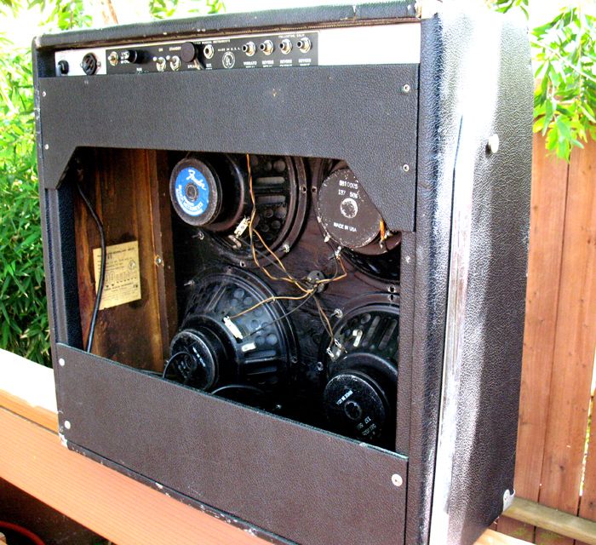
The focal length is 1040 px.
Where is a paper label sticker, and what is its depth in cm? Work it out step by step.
Position in the image: (118, 274)
Edge pixels: (116, 306), (121, 244)
Size in pixels = √((121 − 116)² + (306 − 244)²) = 62 px
Physical size ≈ 10.4 cm
Distance from the camera = focal length × physical size / size in pixels = 1040 × 10.4 / 62 = 174.5 cm
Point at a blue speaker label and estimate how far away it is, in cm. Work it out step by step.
Position in the image: (191, 192)
Edge pixels: (187, 167), (196, 215)
Size in pixels = √((196 − 187)² + (215 − 167)²) = 49 px
Physical size ≈ 7.3 cm
Distance from the camera = focal length × physical size / size in pixels = 1040 × 7.3 / 49 = 154.9 cm
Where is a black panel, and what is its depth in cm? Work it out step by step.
Position in the image: (249, 121)
Edge pixels: (42, 106), (415, 131)
Size in pixels = √((415 − 42)² + (131 − 106)²) = 374 px
Physical size ≈ 48.0 cm
Distance from the camera = focal length × physical size / size in pixels = 1040 × 48.0 / 374 = 133.5 cm
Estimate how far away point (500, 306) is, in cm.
139.3
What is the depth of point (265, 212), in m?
1.589
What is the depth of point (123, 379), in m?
1.559
